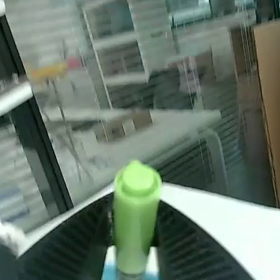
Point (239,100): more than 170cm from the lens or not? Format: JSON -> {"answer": false}
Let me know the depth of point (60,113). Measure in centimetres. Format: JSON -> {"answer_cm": 78.7}
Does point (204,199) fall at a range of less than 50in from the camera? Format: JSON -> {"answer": true}
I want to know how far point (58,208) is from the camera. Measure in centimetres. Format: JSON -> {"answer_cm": 81.7}
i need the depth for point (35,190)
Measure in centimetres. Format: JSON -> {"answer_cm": 78.2}
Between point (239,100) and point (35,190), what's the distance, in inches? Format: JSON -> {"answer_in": 28.5}
